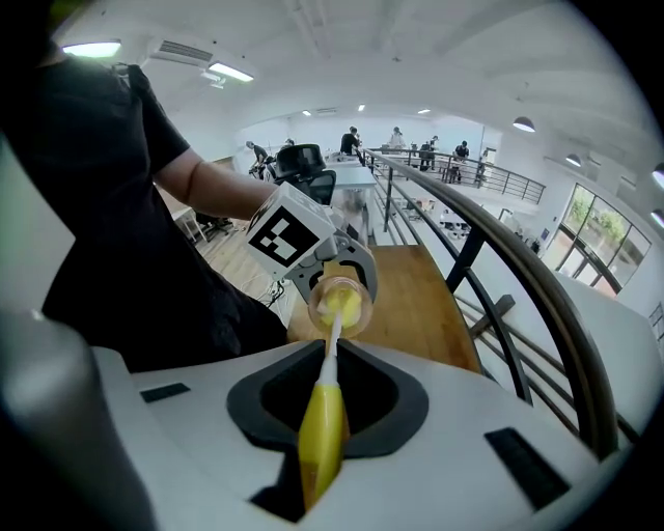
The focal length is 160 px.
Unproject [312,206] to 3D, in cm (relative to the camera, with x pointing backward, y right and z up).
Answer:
(-15.1, -1.7, 5.7)

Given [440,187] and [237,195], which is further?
[440,187]

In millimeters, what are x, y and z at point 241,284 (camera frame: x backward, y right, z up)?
(-1859, -1140, -278)

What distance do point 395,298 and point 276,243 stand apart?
519 millimetres

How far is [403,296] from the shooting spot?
547 mm

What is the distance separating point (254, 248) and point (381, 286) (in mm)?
537

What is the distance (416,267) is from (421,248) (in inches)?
6.45

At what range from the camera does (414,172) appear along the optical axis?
0.918 meters

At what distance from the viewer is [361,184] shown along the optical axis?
5.686ft

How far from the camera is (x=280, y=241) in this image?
146 millimetres

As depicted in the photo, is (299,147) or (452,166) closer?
(299,147)

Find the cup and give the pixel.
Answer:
(341,301)

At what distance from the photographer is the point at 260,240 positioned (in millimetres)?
142

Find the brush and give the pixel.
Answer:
(322, 430)

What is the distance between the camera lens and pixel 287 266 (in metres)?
0.166

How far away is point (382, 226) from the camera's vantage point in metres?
2.080

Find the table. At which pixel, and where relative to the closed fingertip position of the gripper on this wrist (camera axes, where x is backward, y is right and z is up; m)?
[421, 301], offset (-0.411, 0.346, -0.087)

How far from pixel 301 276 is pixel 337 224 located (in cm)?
8.5

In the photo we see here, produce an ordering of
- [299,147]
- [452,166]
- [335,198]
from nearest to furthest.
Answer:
1. [299,147]
2. [335,198]
3. [452,166]

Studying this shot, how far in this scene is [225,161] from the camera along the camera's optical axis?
11.821 feet
